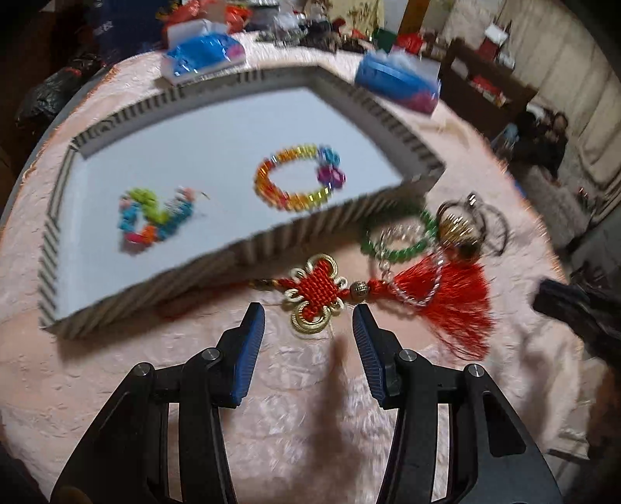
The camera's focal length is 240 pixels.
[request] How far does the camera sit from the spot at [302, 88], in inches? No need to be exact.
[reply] 10 in
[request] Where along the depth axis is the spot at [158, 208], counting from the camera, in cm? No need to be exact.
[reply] 15 cm
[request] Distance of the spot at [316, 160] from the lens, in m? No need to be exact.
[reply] 0.20 m
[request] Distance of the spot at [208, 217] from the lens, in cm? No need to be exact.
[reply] 16 cm
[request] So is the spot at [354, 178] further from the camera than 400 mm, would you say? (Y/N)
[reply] N
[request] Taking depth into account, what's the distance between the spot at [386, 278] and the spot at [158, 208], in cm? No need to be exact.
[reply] 17 cm
